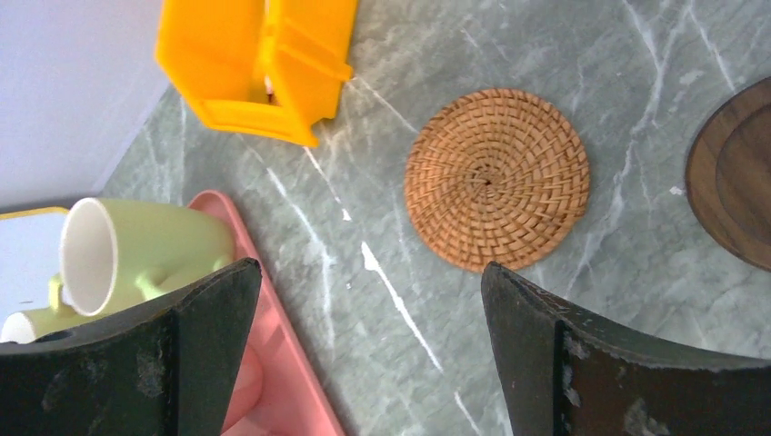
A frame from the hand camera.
**To slide the pale green cup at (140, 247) to the nearest side edge of the photo, which way should it move, left or right? Answer in JSON.**
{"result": "left"}

**If the gripper moved right, as seen from its wrist camera, would that carry it toward the pale green cup? Answer in JSON.**
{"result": "no"}

